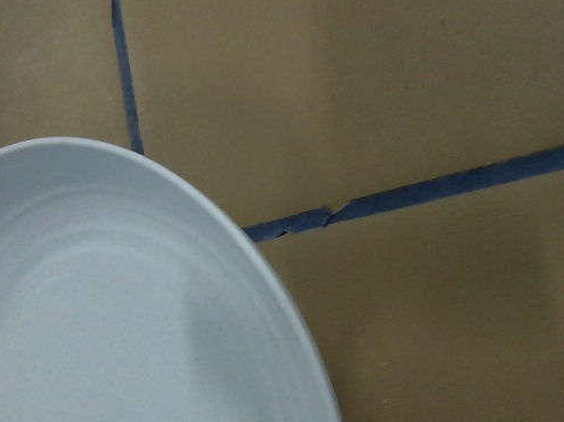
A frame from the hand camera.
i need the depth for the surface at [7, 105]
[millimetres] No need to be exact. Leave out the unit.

431

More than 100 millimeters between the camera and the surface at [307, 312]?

yes

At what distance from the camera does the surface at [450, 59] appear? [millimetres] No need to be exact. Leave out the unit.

243

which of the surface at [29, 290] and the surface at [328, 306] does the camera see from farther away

surface at [328, 306]

